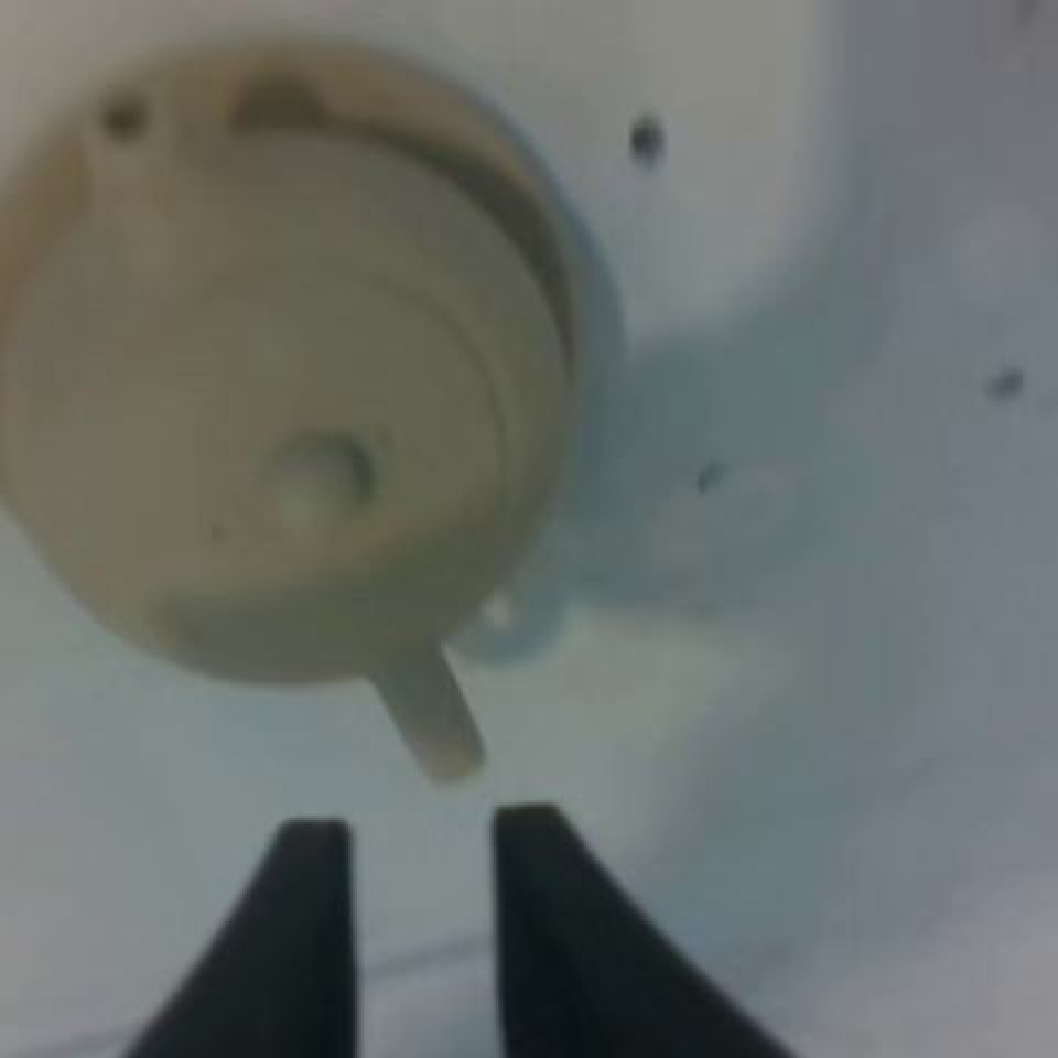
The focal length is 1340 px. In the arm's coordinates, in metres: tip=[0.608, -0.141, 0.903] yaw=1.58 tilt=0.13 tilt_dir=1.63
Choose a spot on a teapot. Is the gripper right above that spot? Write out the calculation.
Teapot: at (276, 419)
Going straight down, the gripper lands at: (291, 545)
Offset right in the image ≈ -0.002 m
Offset up in the image ≈ 0.017 m
Image right, in the arm's axes = (cos(yaw), sin(yaw)) = (cos(1.58), sin(1.58)) = (-0.009, 1.000)
Image up, in the arm's axes = (-sin(yaw), cos(yaw)) = (-1.000, -0.009)
Move = offset right × image right + offset up × image up = -0.002 × (-0.009, 1.000) + 0.017 × (-1.000, -0.009) = (-0.017, -0.002) m
Target = tip + move = (0.608, -0.141) + (-0.017, -0.002) = (0.591, -0.143) m
Length of the move = √((-0.017)² + (-0.002)²) = 0.017 m
Lined up (within 0.02 m)? 0.017 < 0.02, so yes
